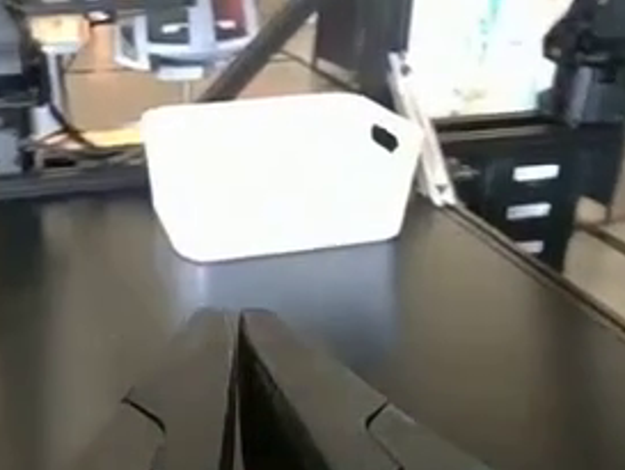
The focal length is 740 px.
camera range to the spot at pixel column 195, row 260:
54.0 centimetres
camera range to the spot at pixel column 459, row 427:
39.4 centimetres
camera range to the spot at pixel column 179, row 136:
59.5 centimetres
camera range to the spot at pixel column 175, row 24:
286.5 centimetres
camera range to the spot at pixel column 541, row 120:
84.7 centimetres
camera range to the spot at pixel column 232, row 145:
62.3 centimetres
